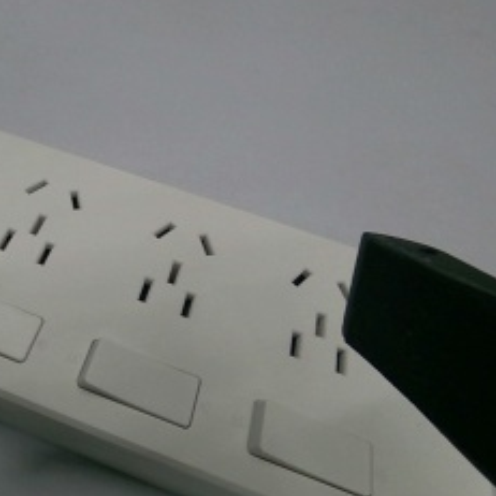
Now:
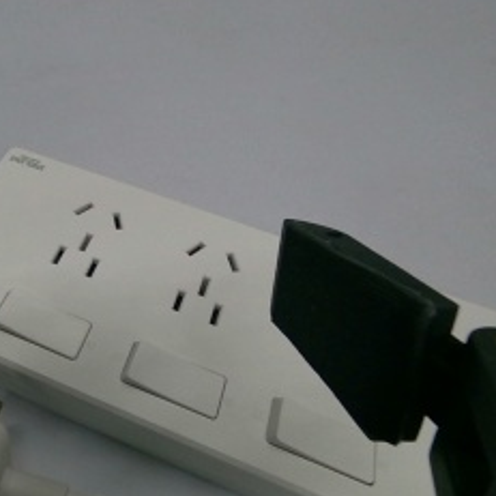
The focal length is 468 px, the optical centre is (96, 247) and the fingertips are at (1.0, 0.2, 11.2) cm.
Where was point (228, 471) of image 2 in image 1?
[204, 488]
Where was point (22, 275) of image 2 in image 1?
out of view
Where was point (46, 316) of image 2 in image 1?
out of view
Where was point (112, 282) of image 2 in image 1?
[69, 270]
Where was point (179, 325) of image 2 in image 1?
[146, 318]
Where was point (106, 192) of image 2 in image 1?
[63, 168]
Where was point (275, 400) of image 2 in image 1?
[258, 403]
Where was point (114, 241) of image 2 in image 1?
[71, 223]
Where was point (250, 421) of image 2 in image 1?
[228, 430]
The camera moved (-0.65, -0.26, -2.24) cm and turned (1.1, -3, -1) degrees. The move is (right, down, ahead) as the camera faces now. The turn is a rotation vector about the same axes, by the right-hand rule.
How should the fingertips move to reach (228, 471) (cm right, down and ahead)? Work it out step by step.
Match in image 1: (204, 488)
Lens distortion: small
Corrected for the turn = (204, 488) rotated by (-1.1, 3, 1) degrees = (227, 505)
Shift in y = 505 - 471 = 34 px
Pixels from centre = 505 - 247 = 258 px
Depth = (focal length * move down - pixels from centre * move ahead) / shift = (468 * (-0.26) - 258 * (-2.24)) / 34 = (-121.68 - (-577.92)) / 34 = 456.24 / 34 = 13.4 cm
Right of the camera = (x - centre x) * depth / focal length = (228 - 96) * 13.4 / 468 = 3.8 cm
Down from the camera = (y - centre y) * depth / focal length = (471 - 247) * 13.4 / 468 = 6.4 cm
Offset = (right, down, depth) - fingertips = (3.8, 6.4, 13.4) - (1.0, 0.2, 11.2) = (2.8, 6.2, 2.2) cm
Would the fingertips close on that exact spot? no
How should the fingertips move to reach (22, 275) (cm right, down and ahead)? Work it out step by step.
Match in image 1: out of view, so can't triangulate
Depth by eye: about 15.9 cm
Right of the camera = (x - centre x) * depth / focal length = (22 - 96) * 15.9 / 468 = -2.5 cm
Down from the camera = (y - centre y) * depth / focal length = (275 - 247) * 15.9 / 468 = 1.0 cm
Offset = (right, down, depth) - fingertips = (-2.5, 1.0, 15.9) - (1.0, 0.2, 11.2) = (-3.5, 0.8, 4.7) cm
Would the fingertips close on that exact spot? no
